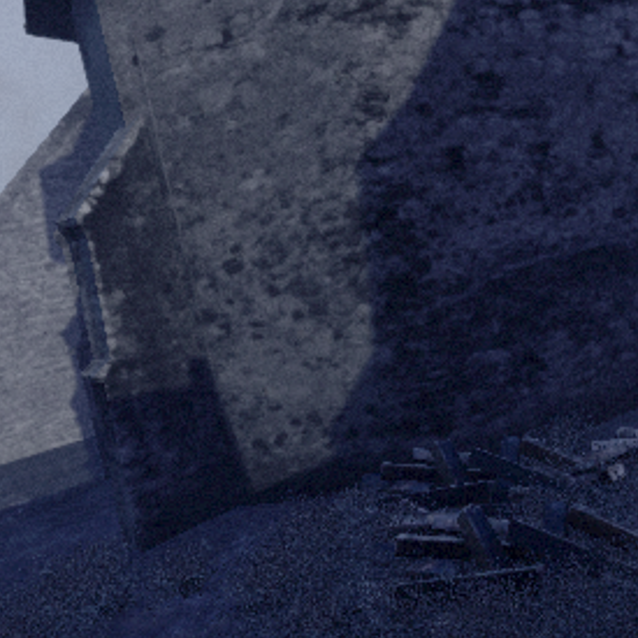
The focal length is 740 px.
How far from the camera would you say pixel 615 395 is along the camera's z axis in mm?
9989

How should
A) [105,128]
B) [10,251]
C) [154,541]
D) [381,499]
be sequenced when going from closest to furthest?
[381,499], [154,541], [105,128], [10,251]

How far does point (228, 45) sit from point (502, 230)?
157 inches

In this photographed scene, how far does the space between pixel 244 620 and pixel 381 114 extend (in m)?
5.50

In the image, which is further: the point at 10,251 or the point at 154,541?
the point at 10,251

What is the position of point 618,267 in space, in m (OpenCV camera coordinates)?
(4.19, -0.72, 9.86)

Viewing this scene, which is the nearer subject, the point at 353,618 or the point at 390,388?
the point at 353,618

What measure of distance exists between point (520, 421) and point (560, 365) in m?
0.94

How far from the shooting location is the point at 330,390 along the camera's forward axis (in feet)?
30.8

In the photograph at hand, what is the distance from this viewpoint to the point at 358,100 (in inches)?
337

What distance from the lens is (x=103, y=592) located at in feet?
26.4

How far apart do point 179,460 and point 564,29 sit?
7.46 metres

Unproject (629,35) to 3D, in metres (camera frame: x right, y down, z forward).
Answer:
(4.31, -3.92, 9.68)

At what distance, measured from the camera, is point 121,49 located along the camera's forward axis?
9.49 metres

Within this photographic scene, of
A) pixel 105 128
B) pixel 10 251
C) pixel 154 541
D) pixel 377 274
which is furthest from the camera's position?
pixel 10 251

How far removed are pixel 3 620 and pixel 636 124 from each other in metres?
9.58

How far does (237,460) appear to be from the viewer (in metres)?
10.1

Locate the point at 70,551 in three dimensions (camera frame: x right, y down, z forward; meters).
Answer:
(-3.08, 2.95, 10.10)

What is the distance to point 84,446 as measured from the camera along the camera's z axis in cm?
1575

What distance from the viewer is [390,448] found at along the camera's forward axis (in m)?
9.26

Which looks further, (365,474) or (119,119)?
(119,119)

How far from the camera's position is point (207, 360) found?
9921 mm

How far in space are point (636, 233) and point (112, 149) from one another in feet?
23.1
